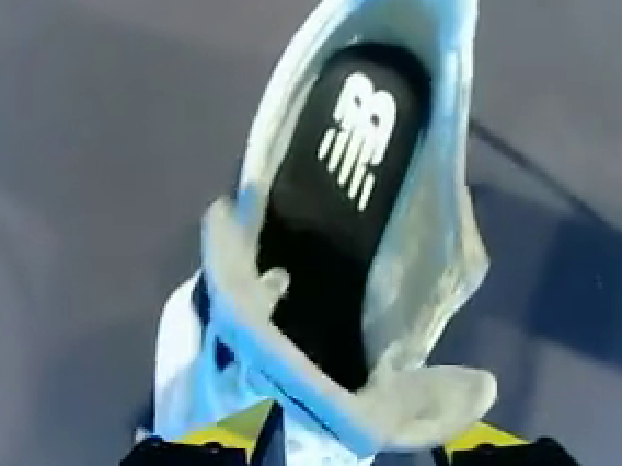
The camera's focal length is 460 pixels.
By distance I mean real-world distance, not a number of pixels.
Going straight from the point at [165, 171] to the point at [31, 230] covers 3.3 inches.
Relative to the camera, the point at [574, 283] sits at a depth of 10.1 inches.
Between the point at [235, 134] and the point at [71, 265], the distance is 4.4 inches.
The point at [47, 423] is at a depth of 8.3 inches.
The point at [235, 134] has a depth from the camera of 9.4 inches.
The picture puts the point at [31, 230] at a depth of 8.7 inches.
